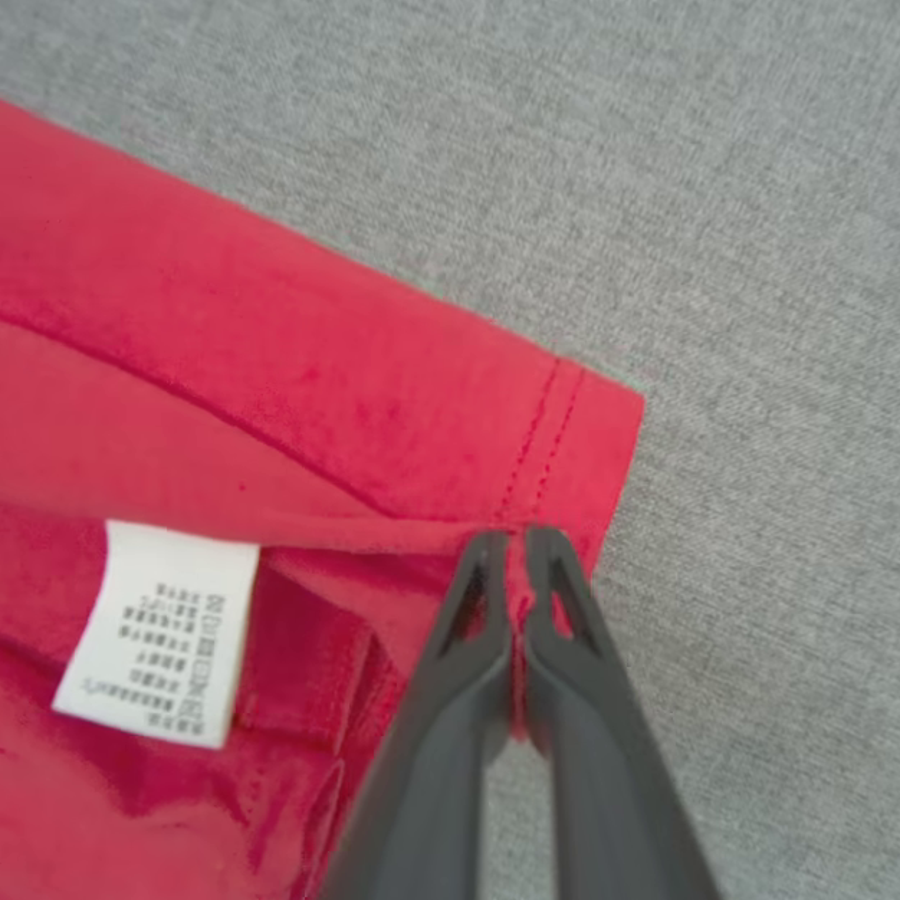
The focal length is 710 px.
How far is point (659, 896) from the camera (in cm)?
5.6
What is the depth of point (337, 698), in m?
0.137
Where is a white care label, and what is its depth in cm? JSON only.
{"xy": [158, 631], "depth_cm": 11.0}
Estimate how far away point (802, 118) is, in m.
0.142
